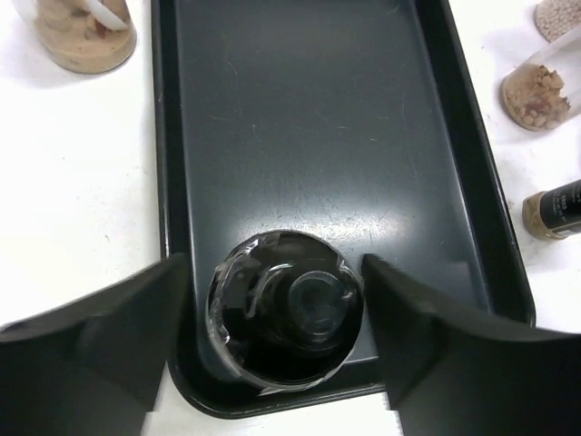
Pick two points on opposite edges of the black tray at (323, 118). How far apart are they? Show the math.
Actual size: about 23.9 cm
Edge pixels: (161, 211), (501, 191)
Size in the image = sqrt((501 - 161)^2 + (211 - 191)^2) = 341 px
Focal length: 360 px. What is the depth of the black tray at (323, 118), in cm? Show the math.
Depth = focal length * actual size / size in the image = 360 * 23.9 / 341 = 25.2 cm
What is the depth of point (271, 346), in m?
0.111
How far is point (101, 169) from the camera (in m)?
0.239
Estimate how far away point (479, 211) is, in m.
0.268
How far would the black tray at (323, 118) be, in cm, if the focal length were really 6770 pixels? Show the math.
Depth = focal length * actual size / size in the image = 6770 * 23.9 / 341 = 474.5 cm
